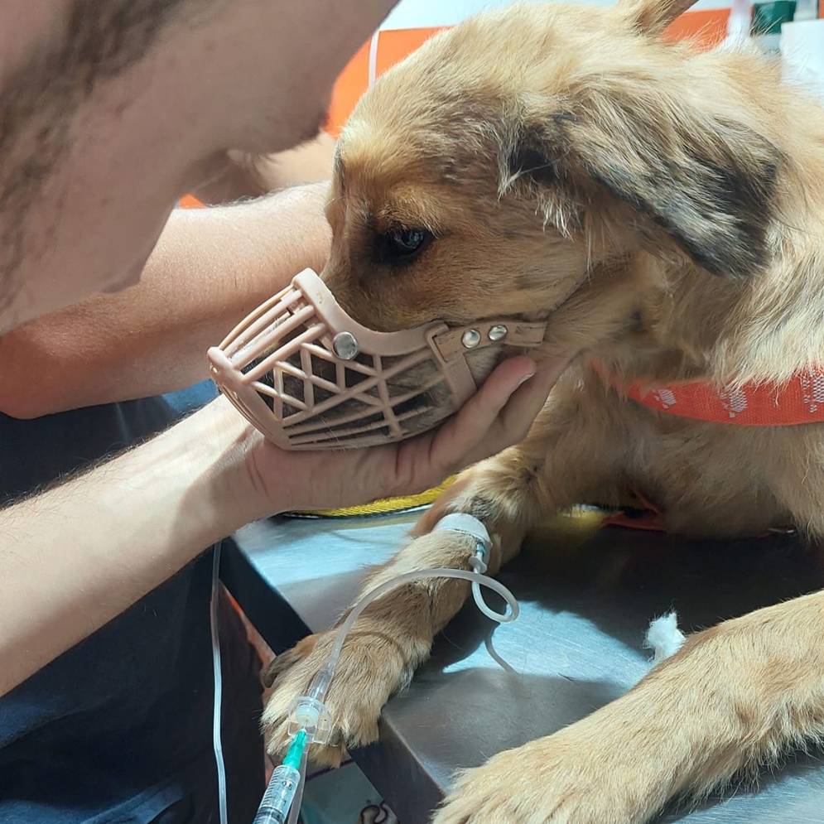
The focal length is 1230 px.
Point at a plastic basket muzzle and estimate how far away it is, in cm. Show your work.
Position in the image: (348, 371)
Opposite edges: (211, 371), (542, 339)
Size in the image = √((542 − 211)² + (371 − 339)²) = 333 px
Real size ≈ 15.4 cm
Distance from the camera = focal length × real size / size in the image = 1230 × 15.4 / 333 = 56.9 cm
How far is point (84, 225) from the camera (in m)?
0.35
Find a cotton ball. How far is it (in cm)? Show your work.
Position in the image: (664, 637)
Opposite edges: (655, 663), (672, 612)
Size in the image = √((672 − 655)² + (663 − 612)²) = 54 px
Real size ≈ 2.5 cm
Distance from the camera = focal length × real size / size in the image = 1230 × 2.5 / 54 = 56.9 cm
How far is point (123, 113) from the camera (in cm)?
33.8
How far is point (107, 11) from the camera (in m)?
0.33
